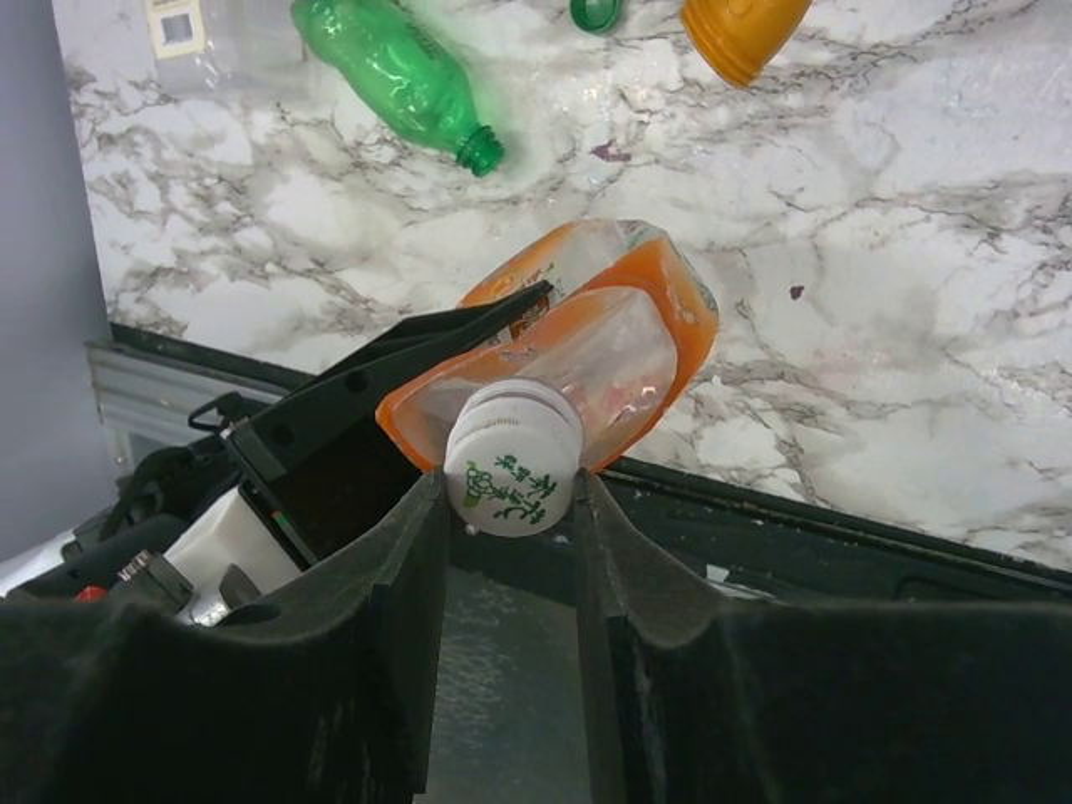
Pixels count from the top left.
**Question:** From the viewpoint of someone looking back toward the camera, is the green bottle at pixel (411, 82) right of the orange bottle at pixel (739, 34)?
**Answer:** Yes.

**Question:** Would the orange bottle at pixel (739, 34) be cut away before the middle if you cropped the photo bit by bit from its right side?
**Answer:** Yes.

**Question:** If the green bottle at pixel (411, 82) and the white cap at pixel (515, 443) were towed in a line straight toward the camera, would the green bottle at pixel (411, 82) be in front?
**Answer:** No.

**Question:** A robot ignoring depth compares the image sizes of the white cap at pixel (515, 443) and the green bottle at pixel (411, 82). Would it underestimate or overestimate the true size of the white cap at pixel (515, 443) relative to the green bottle at pixel (411, 82)?
**Answer:** Overestimate.

